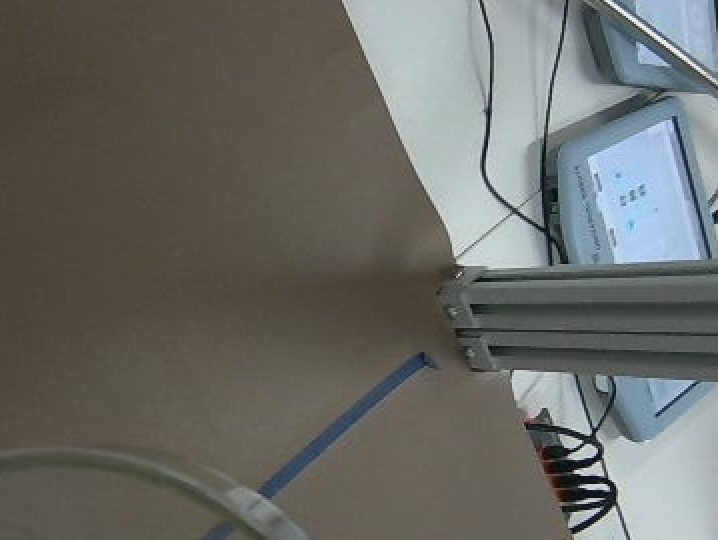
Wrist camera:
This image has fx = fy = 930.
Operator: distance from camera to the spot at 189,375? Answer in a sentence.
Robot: The camera's distance to the spot at 189,375 comes out to 49.3 centimeters.
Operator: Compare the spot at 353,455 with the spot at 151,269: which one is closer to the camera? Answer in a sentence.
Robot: Checking the spot at 353,455 against the spot at 151,269, the one with less depth is the spot at 151,269.
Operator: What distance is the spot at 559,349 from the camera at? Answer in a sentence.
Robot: The spot at 559,349 has a depth from the camera of 56.9 centimeters.
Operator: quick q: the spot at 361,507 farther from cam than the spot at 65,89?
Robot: Yep
